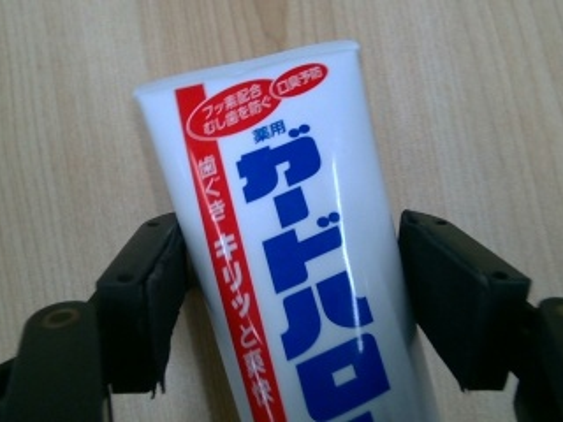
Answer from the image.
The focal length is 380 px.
1. Estimate how far the white toothpaste tube seen at (284, 201) lies from the surface at (6, 32) in the physical scene.
roughly 4.0in
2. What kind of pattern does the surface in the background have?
It has a light wood-grain pattern.
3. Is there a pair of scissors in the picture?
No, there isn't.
4. What distance separates the surface at (178, 141) from the camera?
I'd estimate 3.0in.
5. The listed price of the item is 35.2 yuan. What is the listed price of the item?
The listed price is 35.2 yuan.
6. I'd like the distance from the camera to the white toothpaste tube seen at (284, 201).
3.0in from the camera.
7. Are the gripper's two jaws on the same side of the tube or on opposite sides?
On opposite sides.
